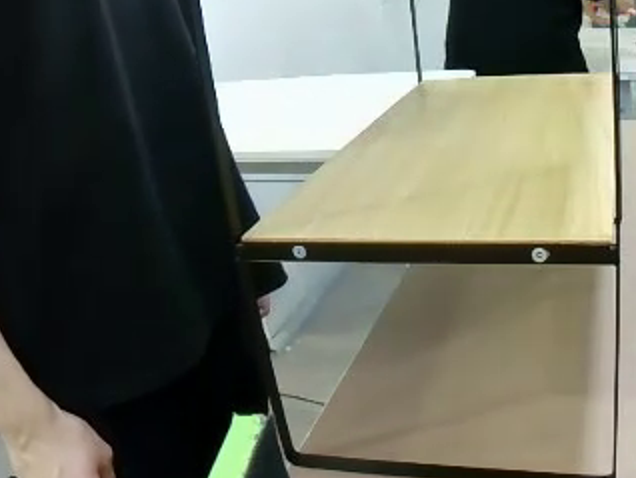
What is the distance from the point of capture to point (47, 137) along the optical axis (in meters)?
0.509

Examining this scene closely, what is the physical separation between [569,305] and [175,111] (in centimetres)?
38.2

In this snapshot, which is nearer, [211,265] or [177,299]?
[177,299]

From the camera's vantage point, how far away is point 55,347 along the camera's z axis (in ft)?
1.775

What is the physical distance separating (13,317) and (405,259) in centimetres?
32.1

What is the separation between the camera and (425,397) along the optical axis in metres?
0.504

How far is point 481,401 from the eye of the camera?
0.487 m

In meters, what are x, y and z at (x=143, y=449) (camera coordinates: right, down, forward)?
(-0.163, 0.189, 0.628)

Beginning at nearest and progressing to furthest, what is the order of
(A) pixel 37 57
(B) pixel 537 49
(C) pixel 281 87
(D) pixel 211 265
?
1. (A) pixel 37 57
2. (D) pixel 211 265
3. (B) pixel 537 49
4. (C) pixel 281 87

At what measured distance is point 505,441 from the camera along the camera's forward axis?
0.443 meters

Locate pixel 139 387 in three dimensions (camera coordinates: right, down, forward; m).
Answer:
(-0.152, 0.122, 0.583)

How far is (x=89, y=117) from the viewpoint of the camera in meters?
0.532

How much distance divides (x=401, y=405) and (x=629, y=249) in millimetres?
303

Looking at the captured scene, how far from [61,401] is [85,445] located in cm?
5.2

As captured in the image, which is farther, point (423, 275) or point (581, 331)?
point (423, 275)

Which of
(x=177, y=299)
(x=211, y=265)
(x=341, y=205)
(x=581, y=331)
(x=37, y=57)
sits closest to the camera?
(x=341, y=205)

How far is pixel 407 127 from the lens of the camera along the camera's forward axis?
0.563 meters

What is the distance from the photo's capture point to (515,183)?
411 millimetres

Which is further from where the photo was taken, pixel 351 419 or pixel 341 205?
pixel 351 419

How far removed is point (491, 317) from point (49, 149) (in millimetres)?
377

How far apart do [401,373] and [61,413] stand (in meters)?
0.263

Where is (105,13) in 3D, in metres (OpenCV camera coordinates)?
(-0.172, -0.174, 0.534)

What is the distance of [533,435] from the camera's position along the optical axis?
1.450ft
